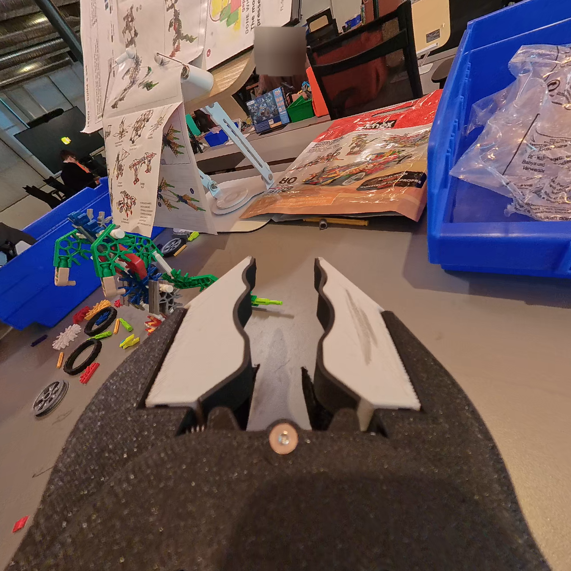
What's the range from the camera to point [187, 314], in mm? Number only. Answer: 91
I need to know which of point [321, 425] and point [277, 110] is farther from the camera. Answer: point [277, 110]
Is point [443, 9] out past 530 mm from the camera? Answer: Yes
